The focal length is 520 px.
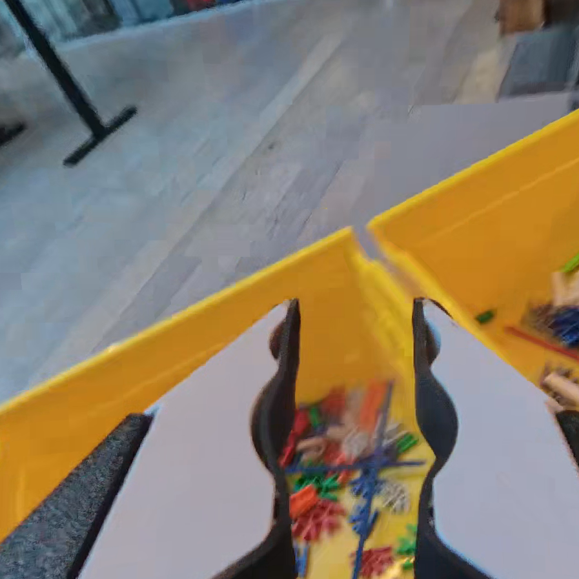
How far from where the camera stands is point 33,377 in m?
1.76

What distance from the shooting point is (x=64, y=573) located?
68mm

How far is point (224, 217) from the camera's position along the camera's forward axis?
206.0cm

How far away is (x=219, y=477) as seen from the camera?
81 millimetres

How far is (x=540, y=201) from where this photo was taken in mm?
300

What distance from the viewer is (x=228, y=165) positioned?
7.832 feet

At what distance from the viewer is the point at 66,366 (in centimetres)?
173.7

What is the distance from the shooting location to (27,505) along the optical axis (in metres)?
0.26
